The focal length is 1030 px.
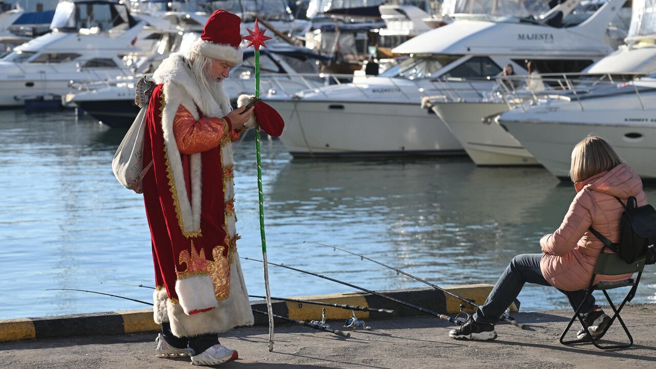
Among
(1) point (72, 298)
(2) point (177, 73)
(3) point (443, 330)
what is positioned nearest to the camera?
(2) point (177, 73)

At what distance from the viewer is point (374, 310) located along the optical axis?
6.00 m

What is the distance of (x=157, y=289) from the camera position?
16.4ft

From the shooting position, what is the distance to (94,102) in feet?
94.2

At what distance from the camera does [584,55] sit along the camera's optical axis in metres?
21.6

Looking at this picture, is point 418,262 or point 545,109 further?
point 545,109

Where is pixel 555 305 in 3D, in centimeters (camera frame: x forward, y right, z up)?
(899, 198, -105)

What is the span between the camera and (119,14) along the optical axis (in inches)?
1533

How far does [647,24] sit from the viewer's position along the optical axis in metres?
18.4

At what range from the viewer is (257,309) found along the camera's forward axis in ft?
19.9

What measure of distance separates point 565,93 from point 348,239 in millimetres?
6477

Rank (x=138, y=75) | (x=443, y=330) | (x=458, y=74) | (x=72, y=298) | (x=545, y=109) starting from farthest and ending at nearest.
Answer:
(x=138, y=75), (x=458, y=74), (x=545, y=109), (x=72, y=298), (x=443, y=330)

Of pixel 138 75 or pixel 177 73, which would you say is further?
pixel 138 75

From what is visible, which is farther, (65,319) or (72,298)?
(72,298)

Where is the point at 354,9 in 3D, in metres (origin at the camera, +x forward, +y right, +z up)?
(38.25, 0.98, 6.48)

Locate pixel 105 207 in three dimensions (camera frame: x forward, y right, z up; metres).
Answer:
(15.53, -3.34, -0.34)

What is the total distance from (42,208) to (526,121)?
25.3ft

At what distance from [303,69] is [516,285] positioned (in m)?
25.4

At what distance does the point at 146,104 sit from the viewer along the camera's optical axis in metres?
5.09

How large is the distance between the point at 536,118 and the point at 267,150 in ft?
29.8

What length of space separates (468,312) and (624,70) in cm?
1258

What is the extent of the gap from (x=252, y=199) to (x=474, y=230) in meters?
4.19

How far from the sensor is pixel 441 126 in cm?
2119
